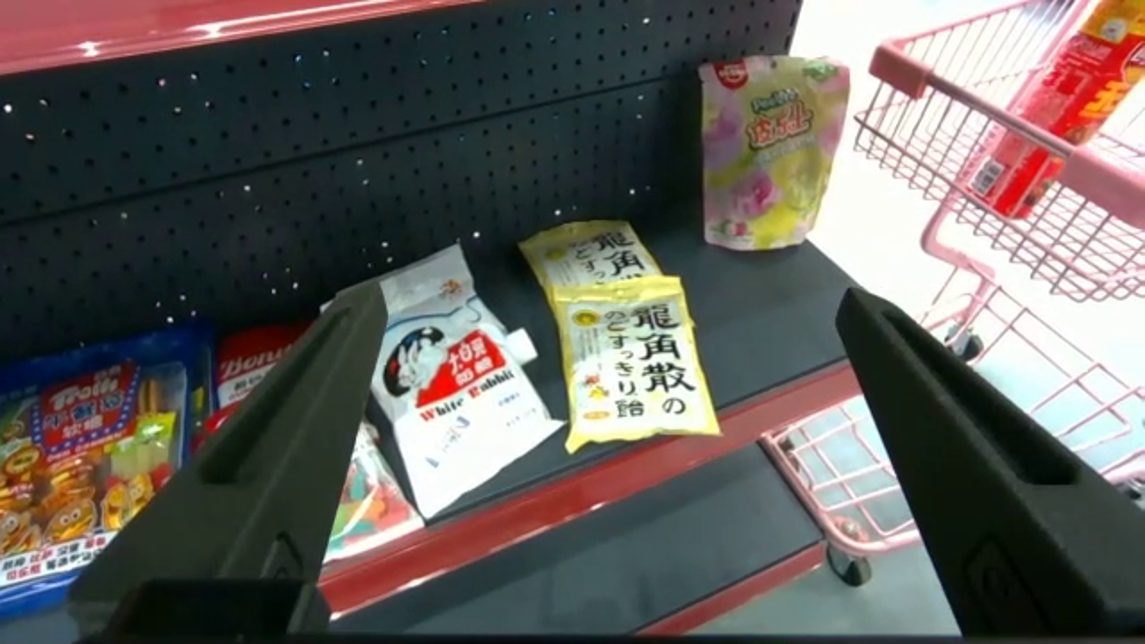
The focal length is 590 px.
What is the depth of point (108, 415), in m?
0.49
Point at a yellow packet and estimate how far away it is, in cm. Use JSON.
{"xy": [634, 374], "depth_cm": 52.5}
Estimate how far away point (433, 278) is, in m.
0.56
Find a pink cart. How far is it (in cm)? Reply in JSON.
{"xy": [943, 88], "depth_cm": 51.9}
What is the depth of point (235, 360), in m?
0.56
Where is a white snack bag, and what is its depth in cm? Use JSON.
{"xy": [462, 405], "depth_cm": 49.2}
